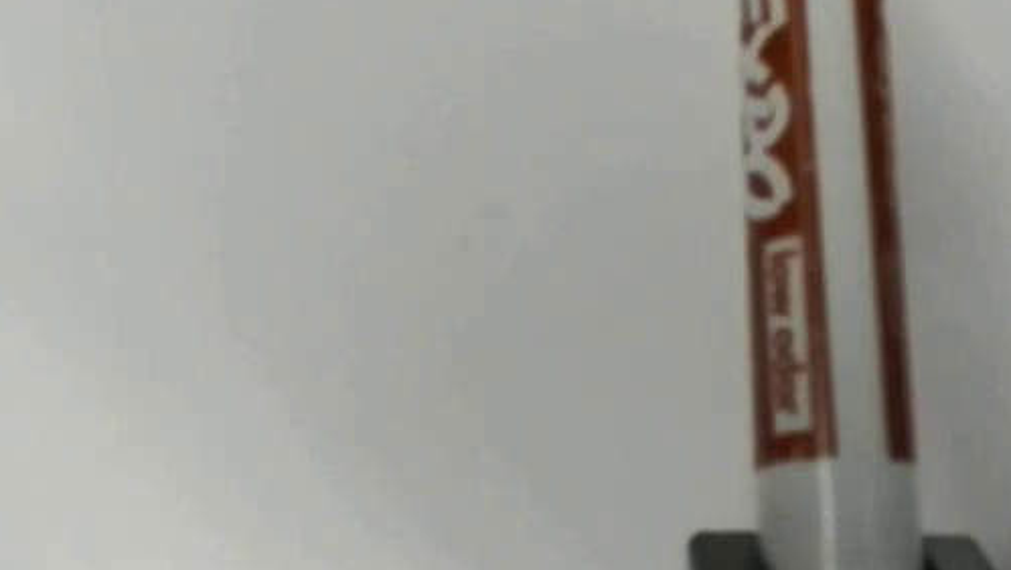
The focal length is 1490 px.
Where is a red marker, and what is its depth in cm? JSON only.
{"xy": [829, 181], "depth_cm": 15.9}
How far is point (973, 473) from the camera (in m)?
0.323
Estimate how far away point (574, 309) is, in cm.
32.9
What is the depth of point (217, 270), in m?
0.347
